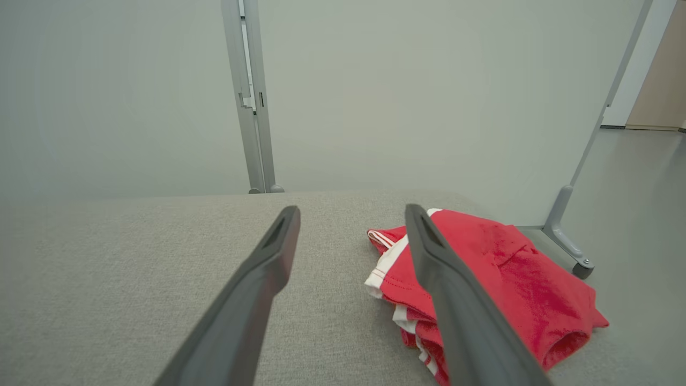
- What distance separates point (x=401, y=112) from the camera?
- 65.0 centimetres.
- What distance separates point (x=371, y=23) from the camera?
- 56.0 centimetres.
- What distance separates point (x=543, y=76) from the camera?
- 63.3 centimetres.
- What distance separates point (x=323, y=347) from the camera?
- 22.3 centimetres.
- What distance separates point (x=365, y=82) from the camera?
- 61.1 centimetres.
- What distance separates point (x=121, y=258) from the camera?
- 29.7 centimetres.
